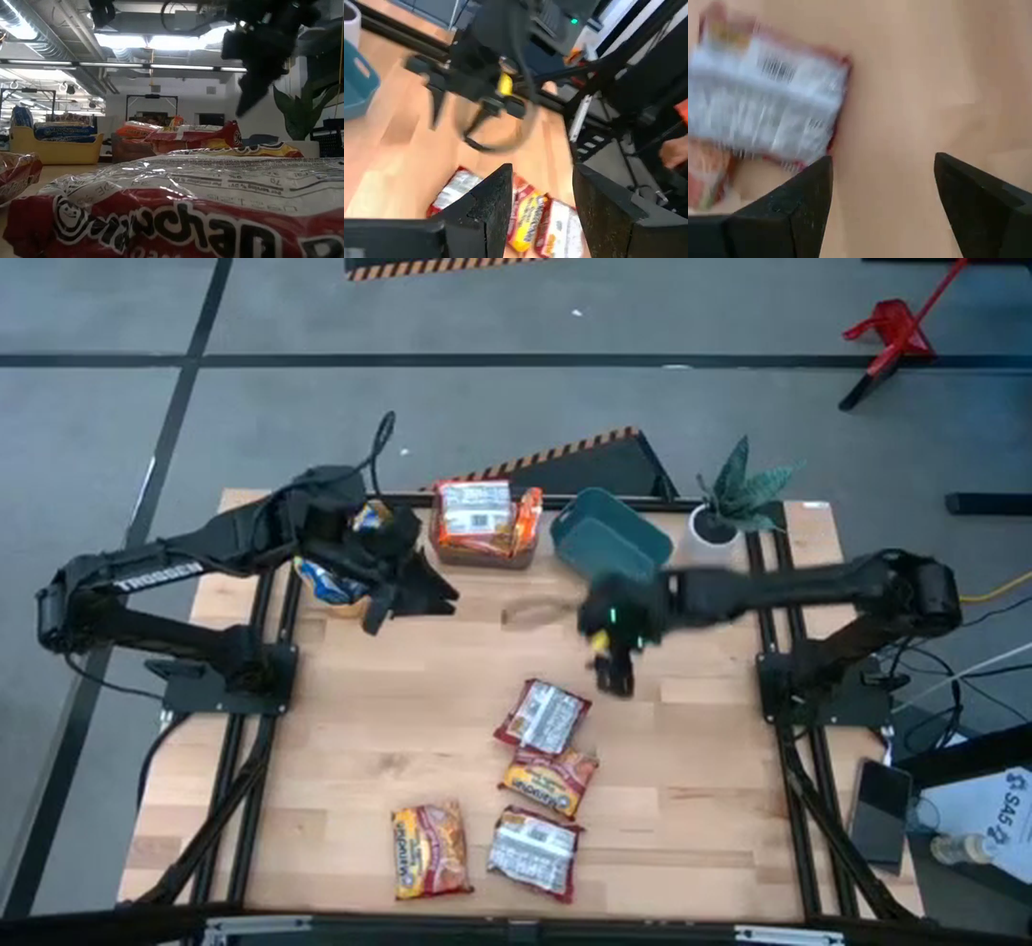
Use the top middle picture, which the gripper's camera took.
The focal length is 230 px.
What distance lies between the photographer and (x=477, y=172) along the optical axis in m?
0.49

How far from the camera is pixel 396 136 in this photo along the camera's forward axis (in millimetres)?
449

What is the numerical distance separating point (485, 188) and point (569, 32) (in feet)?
4.30

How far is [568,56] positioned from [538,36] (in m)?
0.17

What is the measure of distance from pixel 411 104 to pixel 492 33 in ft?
1.10

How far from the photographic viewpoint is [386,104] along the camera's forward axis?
1.586ft

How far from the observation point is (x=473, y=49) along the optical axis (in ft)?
0.91

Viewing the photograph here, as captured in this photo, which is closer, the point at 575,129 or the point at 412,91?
the point at 412,91

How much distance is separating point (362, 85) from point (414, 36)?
266 millimetres

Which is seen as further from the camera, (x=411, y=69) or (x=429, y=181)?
(x=429, y=181)

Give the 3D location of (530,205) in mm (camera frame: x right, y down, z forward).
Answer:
(29, 151, 456)

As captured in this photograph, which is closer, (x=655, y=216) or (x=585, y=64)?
(x=655, y=216)

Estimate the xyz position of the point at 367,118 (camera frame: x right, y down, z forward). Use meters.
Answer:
(-0.281, -0.020, 0.441)

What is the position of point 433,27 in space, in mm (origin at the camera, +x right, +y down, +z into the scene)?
(-257, -315, 724)

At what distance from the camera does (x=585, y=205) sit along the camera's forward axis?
0.288ft

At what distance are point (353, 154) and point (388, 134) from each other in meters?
0.07

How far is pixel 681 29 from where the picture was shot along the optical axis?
2.56 m

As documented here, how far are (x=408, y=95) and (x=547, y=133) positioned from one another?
394 millimetres

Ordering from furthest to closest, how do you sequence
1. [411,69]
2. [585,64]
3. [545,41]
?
[545,41]
[585,64]
[411,69]

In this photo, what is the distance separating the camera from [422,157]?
17.70 inches

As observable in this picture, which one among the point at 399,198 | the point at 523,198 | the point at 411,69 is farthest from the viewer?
the point at 523,198

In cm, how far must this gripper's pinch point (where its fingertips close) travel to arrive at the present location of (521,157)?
47.7

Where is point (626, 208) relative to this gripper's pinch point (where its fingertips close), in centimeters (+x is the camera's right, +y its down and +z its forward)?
(1.8, 0.2, -4.6)

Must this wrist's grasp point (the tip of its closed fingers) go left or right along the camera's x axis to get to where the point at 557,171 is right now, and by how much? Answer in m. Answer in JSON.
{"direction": "right", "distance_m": 0.100}

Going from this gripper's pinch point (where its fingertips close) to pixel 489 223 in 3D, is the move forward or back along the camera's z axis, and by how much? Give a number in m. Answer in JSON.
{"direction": "back", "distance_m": 0.047}

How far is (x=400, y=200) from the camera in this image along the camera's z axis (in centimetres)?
38.0

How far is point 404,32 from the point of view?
631 mm
